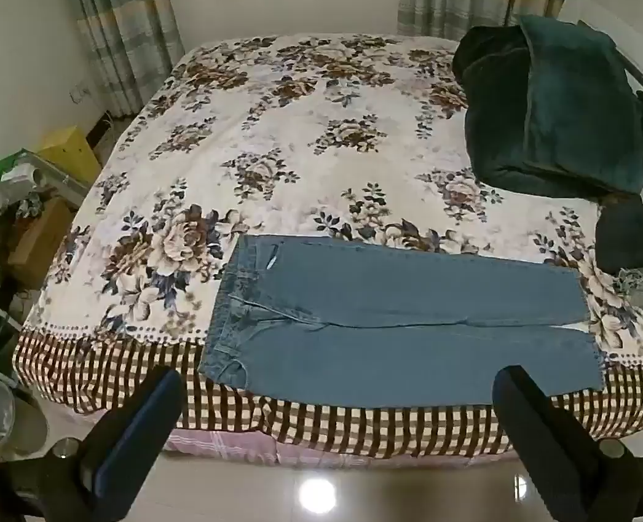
dark green blanket (x, y) ... <554, 116>
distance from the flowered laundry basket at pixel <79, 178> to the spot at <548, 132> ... flowered laundry basket not found
lens-to-spot at <431, 97> distance ... 47.0 inches
